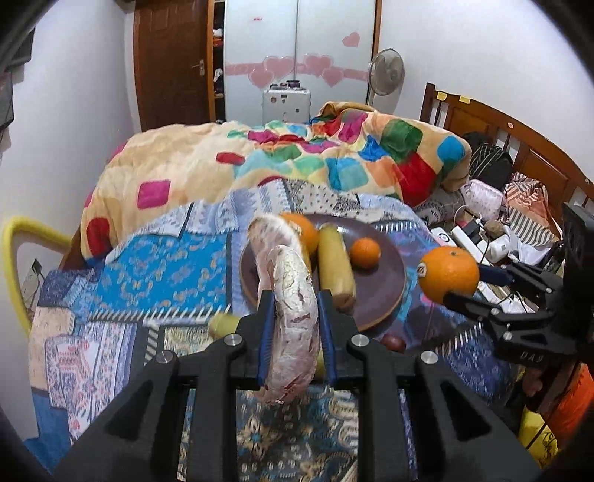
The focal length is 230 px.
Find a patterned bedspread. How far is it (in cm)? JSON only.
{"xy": [176, 263], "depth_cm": 27.5}
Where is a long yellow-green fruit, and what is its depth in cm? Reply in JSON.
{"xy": [337, 278], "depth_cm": 21.7}
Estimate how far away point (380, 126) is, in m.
0.71
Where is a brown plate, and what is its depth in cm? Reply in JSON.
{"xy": [380, 287], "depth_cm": 24.7}
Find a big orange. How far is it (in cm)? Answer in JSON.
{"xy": [446, 268], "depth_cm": 15.9}
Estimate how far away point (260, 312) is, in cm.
10.1
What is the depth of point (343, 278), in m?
0.22
